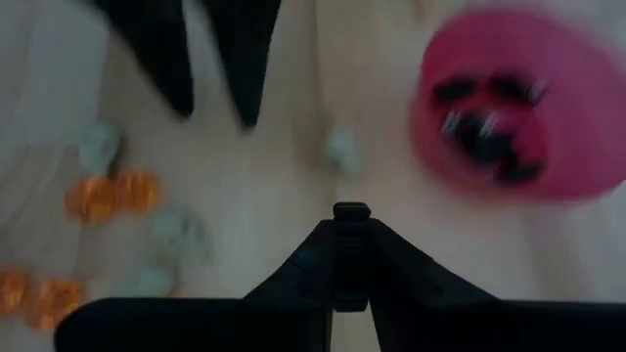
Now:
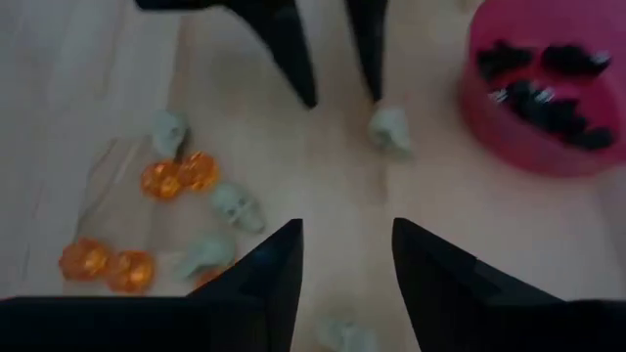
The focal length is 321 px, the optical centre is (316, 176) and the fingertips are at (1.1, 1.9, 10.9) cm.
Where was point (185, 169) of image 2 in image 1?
[121, 190]
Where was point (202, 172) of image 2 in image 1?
[141, 193]
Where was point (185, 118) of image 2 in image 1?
[119, 128]
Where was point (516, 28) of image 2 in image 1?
[467, 58]
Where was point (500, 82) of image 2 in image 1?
[446, 112]
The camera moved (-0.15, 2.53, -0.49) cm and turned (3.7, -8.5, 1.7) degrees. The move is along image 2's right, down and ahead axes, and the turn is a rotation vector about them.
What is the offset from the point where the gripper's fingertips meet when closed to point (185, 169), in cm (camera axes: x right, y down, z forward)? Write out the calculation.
In image 1: (121, 190)
Lens distortion: small
Without the rotation = (121, 190) rotated by (-3.7, 8.5, -1.7) degrees = (181, 214)
Shift in y = 214 − 169 = 45 px
Pixels from centre = 214 − 176 = 38 px
Depth = (focal length × move down − pixels from centre × move ahead) ÷ shift = (321 × 2.53 − 38 × (-0.49)) ÷ 45 = (812.13 − (-18.62)) ÷ 45 = 830.75 ÷ 45 = 18.5 cm
Right of the camera = (x − centre x) × depth ÷ focal length = (185 − 316) × 18.5 ÷ 321 = -7.5 cm
Down from the camera = (y − centre y) × depth ÷ focal length = (169 − 176) × 18.5 ÷ 321 = -0.4 cm
From the fingertips = (right, down, depth) − fingertips = (-7.5, -0.4, 18.5) − (1.1, 1.9, 10.9) = (-8.6, -2.3, 7.6) cm
Would the fingertips close on that exact spot? no
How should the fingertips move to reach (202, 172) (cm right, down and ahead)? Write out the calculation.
In image 1: (141, 193)
Lens distortion: small
Without the rotation = (141, 193) rotated by (-3.7, 8.5, -1.7) degrees = (199, 216)
Shift in y = 216 − 172 = 44 px
Pixels from centre = 216 − 176 = 40 px
Depth = (focal length × move down − pixels from centre × move ahead) ÷ shift = (321 × 2.53 − 40 × (-0.49)) ÷ 44 = (812.13 − (-19.6)) ÷ 44 = 831.73 ÷ 44 = 18.9 cm
Right of the camera = (x − centre x) × depth ÷ focal length = (202 − 316) × 18.9 ÷ 321 = -6.7 cm
Down from the camera = (y − centre y) × depth ÷ focal length = (172 − 176) × 18.9 ÷ 321 = -0.2 cm
From the fingertips = (right, down, depth) − fingertips = (-6.7, -0.2, 18.9) − (1.1, 1.9, 10.9) = (-7.8, -2.1, 8.0) cm
Would the fingertips close on that exact spot? no
